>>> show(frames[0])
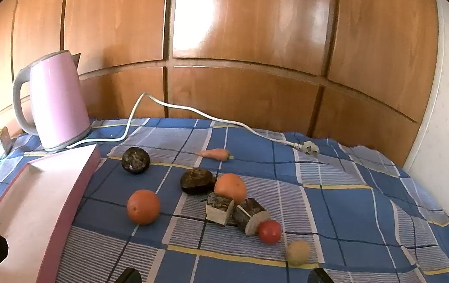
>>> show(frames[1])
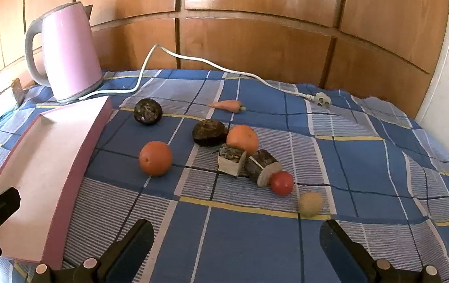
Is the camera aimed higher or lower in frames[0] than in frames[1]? higher
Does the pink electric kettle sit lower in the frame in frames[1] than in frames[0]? no
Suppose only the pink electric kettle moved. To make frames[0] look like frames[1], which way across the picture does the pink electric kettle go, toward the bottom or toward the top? toward the top
